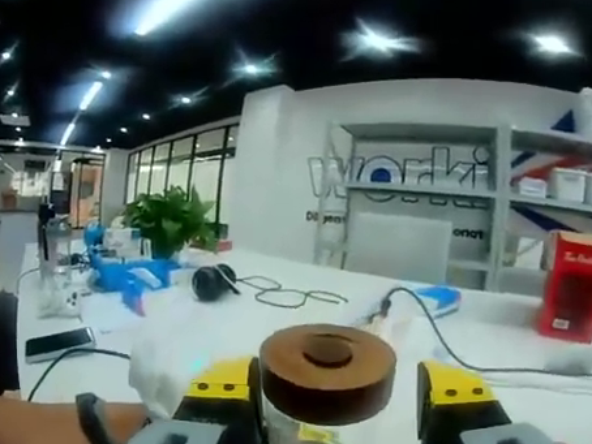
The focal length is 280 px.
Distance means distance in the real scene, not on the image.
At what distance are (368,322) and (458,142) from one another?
2.379 meters

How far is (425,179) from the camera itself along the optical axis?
244.0cm

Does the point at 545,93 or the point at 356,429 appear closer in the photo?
the point at 356,429

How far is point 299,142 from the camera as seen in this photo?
3239mm

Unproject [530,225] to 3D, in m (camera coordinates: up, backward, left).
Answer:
(-0.017, -1.793, -2.043)

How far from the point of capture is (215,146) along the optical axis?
4.584m

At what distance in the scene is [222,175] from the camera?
14.530 feet

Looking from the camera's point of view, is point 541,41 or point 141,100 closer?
point 541,41

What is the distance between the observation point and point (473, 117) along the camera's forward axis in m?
2.136

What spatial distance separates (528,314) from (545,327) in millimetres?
177

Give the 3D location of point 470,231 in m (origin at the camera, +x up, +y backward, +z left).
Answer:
(-0.076, -2.176, -1.589)

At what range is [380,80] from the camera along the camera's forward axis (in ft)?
9.169

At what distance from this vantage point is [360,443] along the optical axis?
0.231 meters

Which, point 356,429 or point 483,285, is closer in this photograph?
point 356,429

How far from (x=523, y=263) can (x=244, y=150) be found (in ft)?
10.659

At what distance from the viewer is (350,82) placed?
116.23 inches

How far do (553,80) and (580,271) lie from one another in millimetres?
2733
